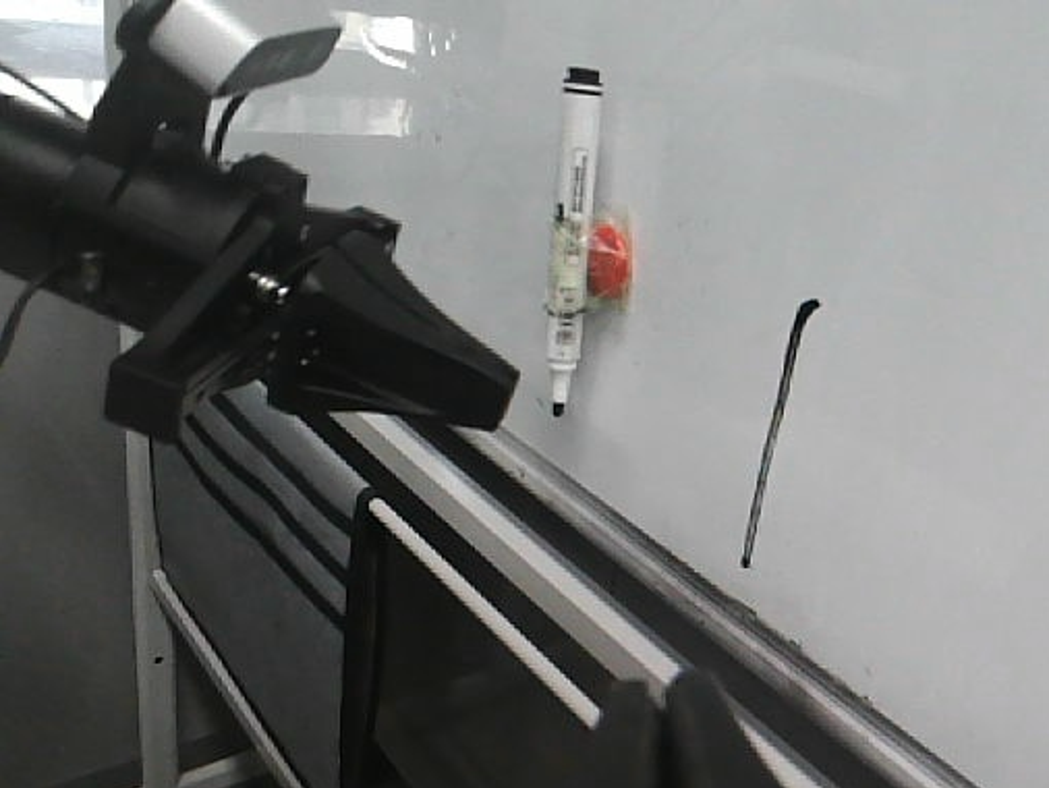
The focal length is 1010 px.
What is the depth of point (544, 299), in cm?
45.7
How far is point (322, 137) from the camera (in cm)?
60.0
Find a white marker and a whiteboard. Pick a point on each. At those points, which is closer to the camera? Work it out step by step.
White marker: pixel (566, 301), depth ~ 40.8 cm
Whiteboard: pixel (1041, 533), depth ~ 29.1 cm
Comparison: 29.1 < 40.8
Answer: whiteboard
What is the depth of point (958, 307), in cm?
30.0
